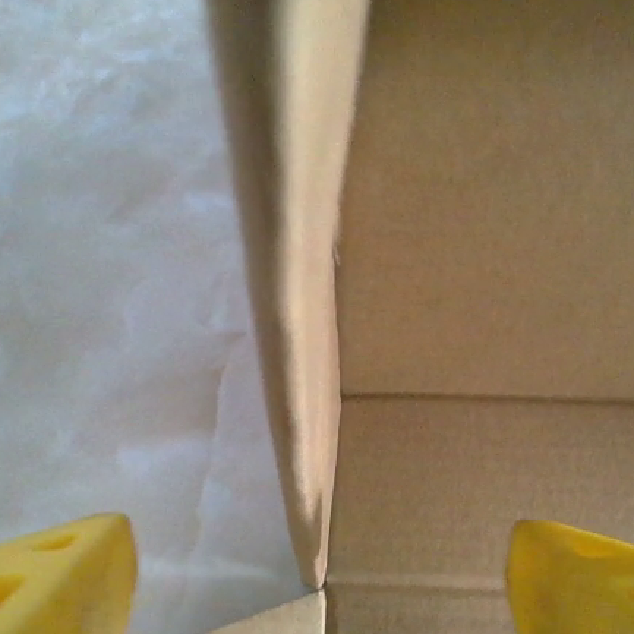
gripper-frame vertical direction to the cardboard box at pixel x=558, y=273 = up
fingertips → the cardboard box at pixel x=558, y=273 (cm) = 6.5
